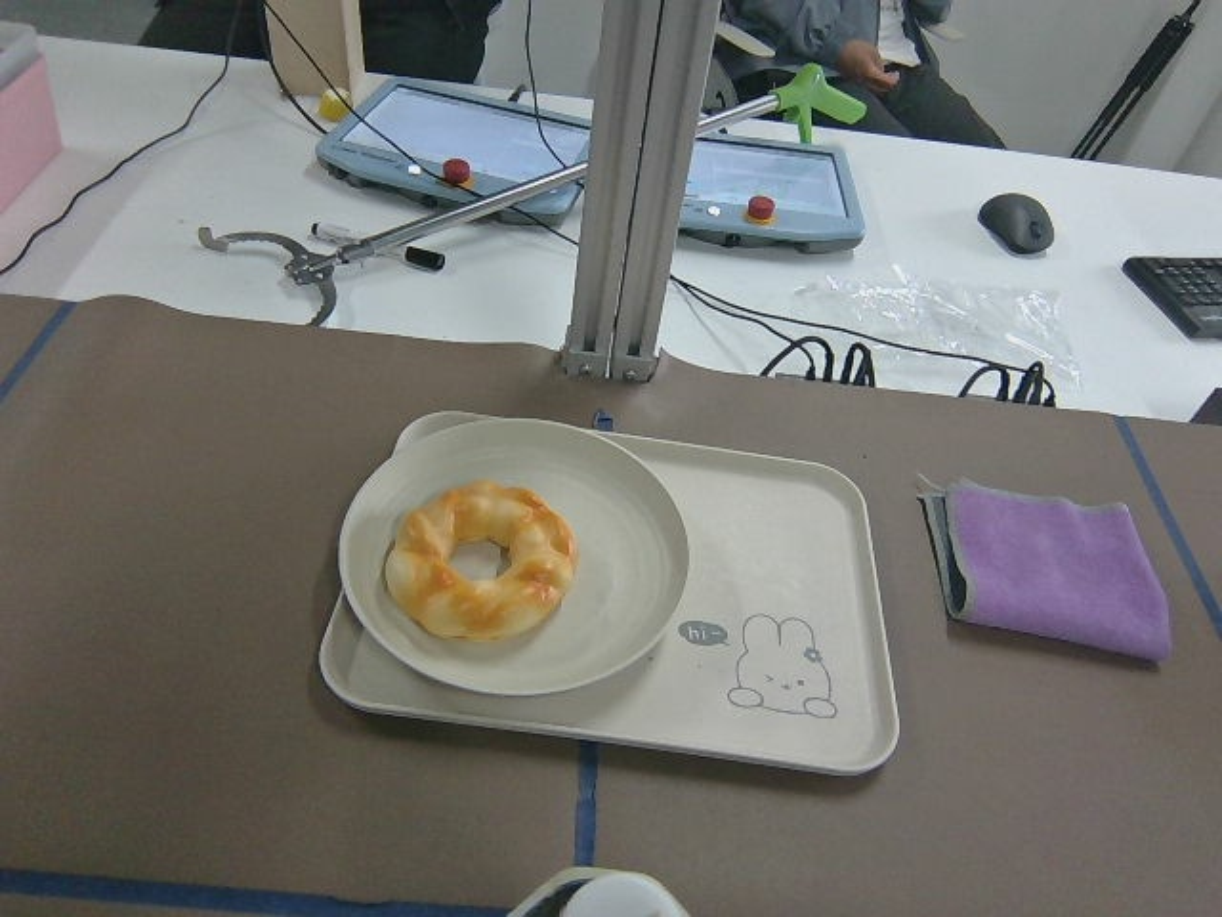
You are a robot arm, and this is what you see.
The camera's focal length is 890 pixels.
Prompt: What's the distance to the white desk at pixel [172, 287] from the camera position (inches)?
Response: 31.5 in

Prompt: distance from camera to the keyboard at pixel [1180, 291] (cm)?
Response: 96.4 cm

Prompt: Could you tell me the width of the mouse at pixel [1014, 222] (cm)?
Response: 8.5 cm

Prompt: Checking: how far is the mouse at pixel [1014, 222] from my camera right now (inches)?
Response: 39.8 in

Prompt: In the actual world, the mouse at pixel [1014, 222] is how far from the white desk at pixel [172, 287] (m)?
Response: 0.887 m

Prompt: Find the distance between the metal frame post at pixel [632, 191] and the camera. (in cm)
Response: 56.3 cm

